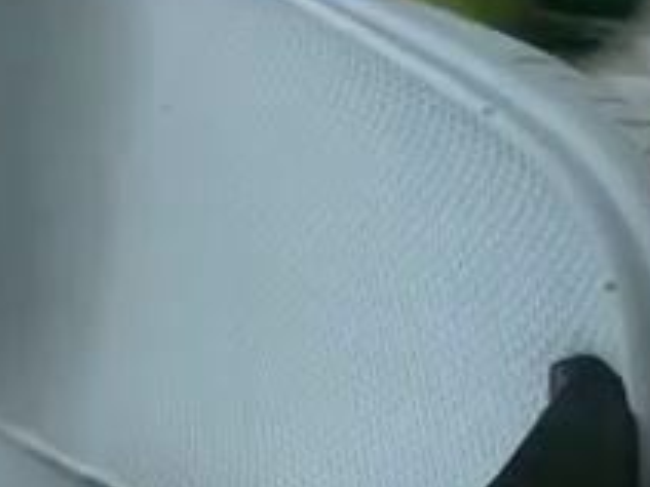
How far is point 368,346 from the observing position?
137 millimetres

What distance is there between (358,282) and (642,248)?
1.83 inches

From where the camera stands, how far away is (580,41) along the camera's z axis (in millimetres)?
299

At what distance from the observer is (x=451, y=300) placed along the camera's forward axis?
0.413ft

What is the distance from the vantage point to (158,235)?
0.538ft

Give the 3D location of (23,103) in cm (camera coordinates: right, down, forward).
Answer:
(-4.8, -2.3, 17.8)

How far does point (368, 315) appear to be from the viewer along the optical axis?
5.39 inches

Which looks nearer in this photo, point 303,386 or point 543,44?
point 303,386

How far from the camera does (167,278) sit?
6.43 inches

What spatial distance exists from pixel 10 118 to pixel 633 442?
0.425 feet

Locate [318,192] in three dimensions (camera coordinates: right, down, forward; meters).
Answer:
(0.000, -0.007, 0.141)

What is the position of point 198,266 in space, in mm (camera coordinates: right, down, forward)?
(-18, 3, 159)

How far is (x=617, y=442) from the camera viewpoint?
80 mm

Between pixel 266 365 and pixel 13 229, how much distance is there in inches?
2.20

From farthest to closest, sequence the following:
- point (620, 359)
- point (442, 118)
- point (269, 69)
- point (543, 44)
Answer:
point (543, 44)
point (269, 69)
point (442, 118)
point (620, 359)

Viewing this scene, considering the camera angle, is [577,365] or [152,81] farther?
[152,81]

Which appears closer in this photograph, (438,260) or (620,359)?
(620,359)

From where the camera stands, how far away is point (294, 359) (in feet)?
0.481

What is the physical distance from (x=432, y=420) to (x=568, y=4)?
0.196 m

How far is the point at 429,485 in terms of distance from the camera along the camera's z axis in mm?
131

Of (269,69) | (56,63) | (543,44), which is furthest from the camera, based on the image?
(543,44)

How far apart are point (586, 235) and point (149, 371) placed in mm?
84
